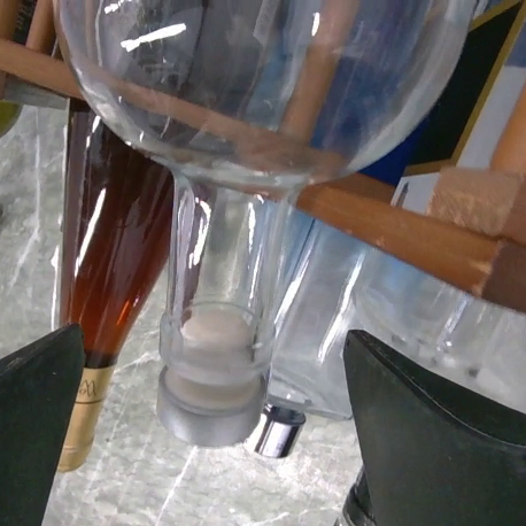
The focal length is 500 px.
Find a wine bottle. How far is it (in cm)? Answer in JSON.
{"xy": [118, 184], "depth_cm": 20.4}
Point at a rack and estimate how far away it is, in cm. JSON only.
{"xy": [510, 240], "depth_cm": 6.7}
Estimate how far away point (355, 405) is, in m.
0.133
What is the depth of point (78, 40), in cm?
10.4
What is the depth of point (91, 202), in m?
0.210
